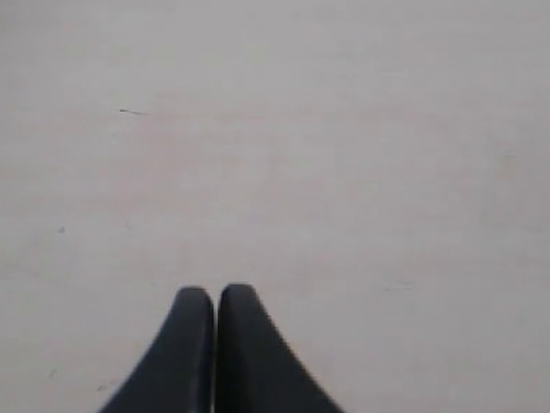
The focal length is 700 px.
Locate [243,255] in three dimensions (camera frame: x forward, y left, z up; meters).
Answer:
(0.367, 0.016, -0.025)

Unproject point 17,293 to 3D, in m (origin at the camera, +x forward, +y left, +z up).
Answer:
(0.350, 0.130, -0.044)

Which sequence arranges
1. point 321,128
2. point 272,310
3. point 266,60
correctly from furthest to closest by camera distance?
point 266,60, point 321,128, point 272,310

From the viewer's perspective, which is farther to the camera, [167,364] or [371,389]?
[371,389]

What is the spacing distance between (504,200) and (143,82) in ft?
0.85

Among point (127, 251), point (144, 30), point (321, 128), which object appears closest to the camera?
point (127, 251)

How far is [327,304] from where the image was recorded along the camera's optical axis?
0.34 m

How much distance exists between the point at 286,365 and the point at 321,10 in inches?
20.47

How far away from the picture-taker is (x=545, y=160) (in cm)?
42.1

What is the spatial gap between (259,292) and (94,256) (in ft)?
0.30

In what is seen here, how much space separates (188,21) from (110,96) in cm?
12.2

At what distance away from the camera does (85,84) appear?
0.50 m

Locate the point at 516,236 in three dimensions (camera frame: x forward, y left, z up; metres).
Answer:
(0.374, -0.124, -0.015)

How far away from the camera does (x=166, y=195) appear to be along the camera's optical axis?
0.40 m

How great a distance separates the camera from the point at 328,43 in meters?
0.54

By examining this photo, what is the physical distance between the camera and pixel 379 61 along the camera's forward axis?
0.51m

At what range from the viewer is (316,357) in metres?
0.32

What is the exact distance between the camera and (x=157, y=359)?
0.09 metres

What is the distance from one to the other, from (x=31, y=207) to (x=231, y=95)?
160mm

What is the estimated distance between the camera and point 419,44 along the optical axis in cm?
52.9

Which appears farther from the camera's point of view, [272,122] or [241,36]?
[241,36]

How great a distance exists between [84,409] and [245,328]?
226 mm

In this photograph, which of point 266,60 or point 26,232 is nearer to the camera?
point 26,232
